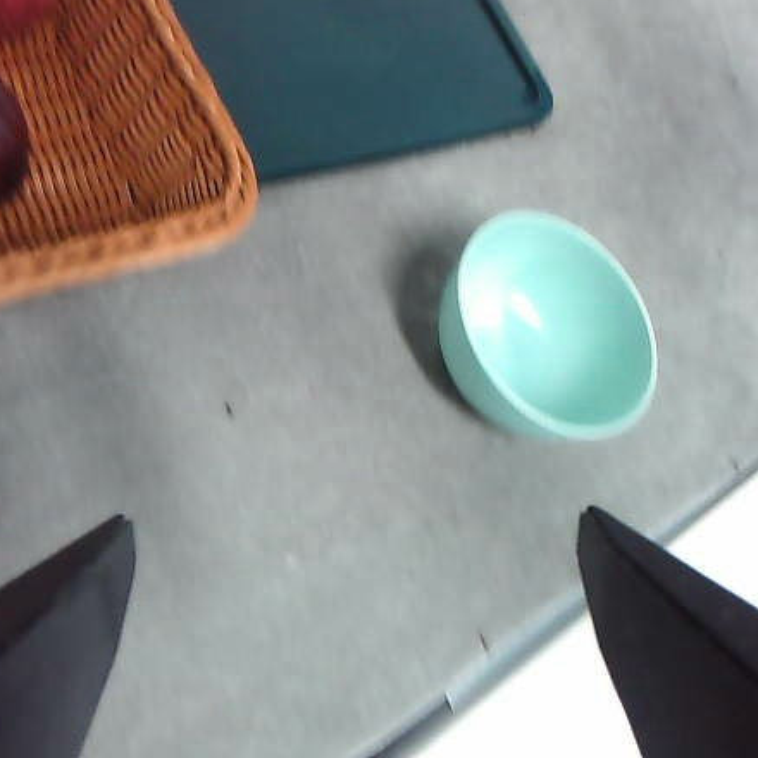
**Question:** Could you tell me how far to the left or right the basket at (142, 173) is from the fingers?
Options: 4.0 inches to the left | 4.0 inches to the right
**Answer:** 4.0 inches to the left

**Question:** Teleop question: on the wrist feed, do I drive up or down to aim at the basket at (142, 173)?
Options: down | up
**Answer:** up

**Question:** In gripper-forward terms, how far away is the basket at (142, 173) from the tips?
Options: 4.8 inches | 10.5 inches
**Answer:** 10.5 inches

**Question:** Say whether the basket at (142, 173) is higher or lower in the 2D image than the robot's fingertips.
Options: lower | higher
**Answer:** higher

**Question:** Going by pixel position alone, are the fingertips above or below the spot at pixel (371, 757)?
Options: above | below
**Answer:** above

